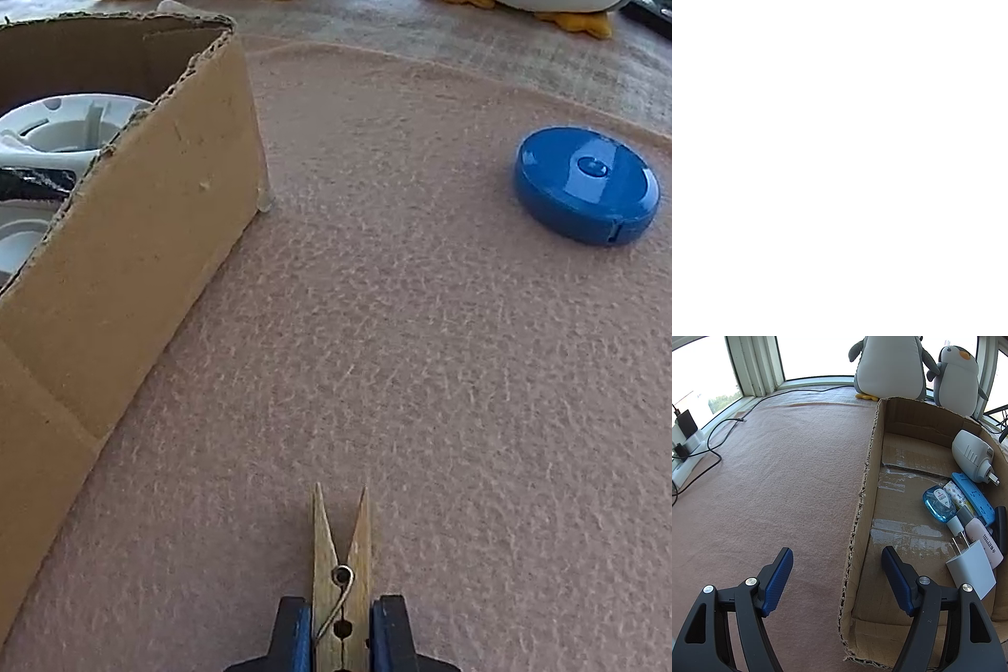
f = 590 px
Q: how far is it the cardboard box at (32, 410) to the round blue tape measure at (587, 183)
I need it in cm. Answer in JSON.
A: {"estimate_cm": 17}
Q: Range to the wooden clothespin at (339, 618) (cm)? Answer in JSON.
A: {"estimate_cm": 11}
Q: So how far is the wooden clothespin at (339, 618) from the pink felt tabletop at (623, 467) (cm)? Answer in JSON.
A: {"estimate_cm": 8}
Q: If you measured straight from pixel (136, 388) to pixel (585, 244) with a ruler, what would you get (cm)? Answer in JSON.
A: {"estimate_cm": 14}
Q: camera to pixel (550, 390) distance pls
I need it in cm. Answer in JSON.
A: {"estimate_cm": 15}
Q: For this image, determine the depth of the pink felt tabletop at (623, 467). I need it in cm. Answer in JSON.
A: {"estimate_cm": 13}
